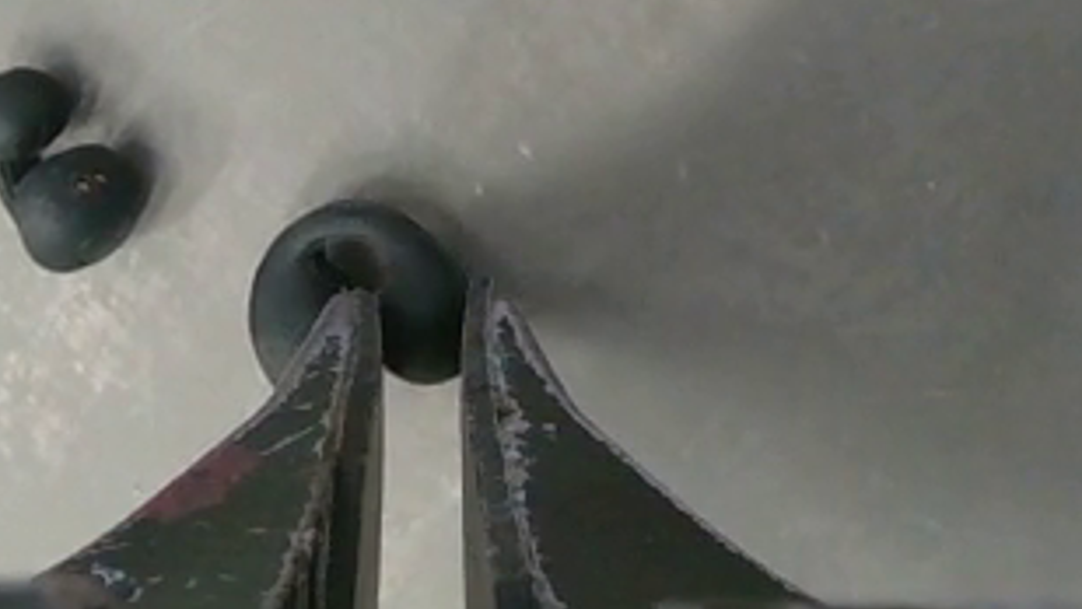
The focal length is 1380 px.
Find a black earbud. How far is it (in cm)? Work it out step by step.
Position in the image: (71, 197)
Opposite edges: (13, 72), (108, 252)
Size in pixels = sqrt((108 - 13)^2 + (252 - 72)^2) = 204 px
Physical size: about 2.5 cm
Distance = focal length * physical size / size in pixels = 1380 * 2.5 / 204 = 16.9 cm
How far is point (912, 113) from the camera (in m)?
0.13
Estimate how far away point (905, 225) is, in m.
0.13
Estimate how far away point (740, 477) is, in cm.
14.6
